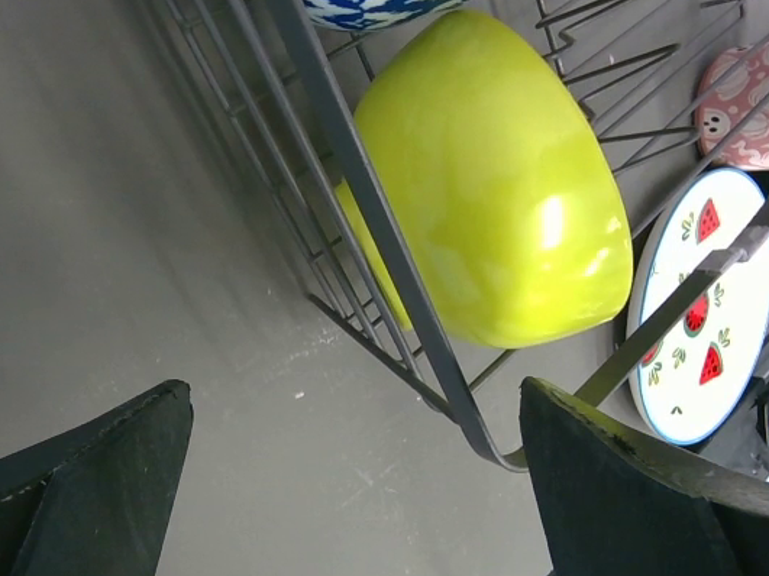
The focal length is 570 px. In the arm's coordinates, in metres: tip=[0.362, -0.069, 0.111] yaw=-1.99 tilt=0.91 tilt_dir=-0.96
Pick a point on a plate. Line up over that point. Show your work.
Plate: pixel (691, 378)
Going straight down, the gripper lands at: (225, 344)
Offset right in the image ≈ 0.384 m
Offset up in the image ≈ -0.066 m
Image right, in the arm's axes = (cos(yaw), sin(yaw)) = (cos(-1.99), sin(-1.99)) = (-0.407, -0.913)
Image up, in the arm's axes = (-sin(yaw), cos(yaw)) = (0.913, -0.407)
Move = offset right · image right + offset up · image up = 0.384 · (-0.407, -0.913) + (-0.066) · (0.913, -0.407) = (-0.217, -0.324) m
Target = tip + move = (0.362, -0.069) + (-0.217, -0.324) = (0.145, -0.393) m
Length of the move = √((-0.217)² + (-0.324)²) = 0.390 m
Lined up before the move (within 0.02 m)? 0.390 ≥ 0.02, so no
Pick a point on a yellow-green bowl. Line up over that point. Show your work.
Yellow-green bowl: pixel (488, 159)
Going straight down, the gripper lands at: (225, 344)
Offset right in the image ≈ 0.027 m
Offset up in the image ≈ 0.059 m
Image right, in the arm's axes = (cos(yaw), sin(yaw)) = (cos(-1.99), sin(-1.99)) = (-0.407, -0.913)
Image up, in the arm's axes = (-sin(yaw), cos(yaw)) = (0.913, -0.407)
Move = offset right · image right + offset up · image up = 0.027 · (-0.407, -0.913) + 0.059 · (0.913, -0.407) = (0.043, -0.049) m
Target = tip + move = (0.362, -0.069) + (0.043, -0.049) = (0.405, -0.118) m
Length of the move = √(0.043² + (-0.049)²) = 0.065 m
Lined up before the move (within 0.02 m)? 0.065 ≥ 0.02, so no
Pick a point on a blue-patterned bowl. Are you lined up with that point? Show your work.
Blue-patterned bowl: pixel (359, 2)
Going straight down, the gripper lands at: (225, 344)
Offset right in the image ≈ 0.006 m
Offset up in the image ≈ 0.101 m
Image right, in the arm's axes = (cos(yaw), sin(yaw)) = (cos(-1.99), sin(-1.99)) = (-0.407, -0.913)
Image up, in the arm's axes = (-sin(yaw), cos(yaw)) = (0.913, -0.407)
Move = offset right · image right + offset up · image up = 0.006 · (-0.407, -0.913) + 0.101 · (0.913, -0.407) = (0.090, -0.047) m
Target = tip + move = (0.362, -0.069) + (0.090, -0.047) = (0.452, -0.116) m
Length of the move = √(0.090² + (-0.047)²) = 0.102 m
Lined up (within 0.02 m)? 0.102 ≥ 0.02, so no
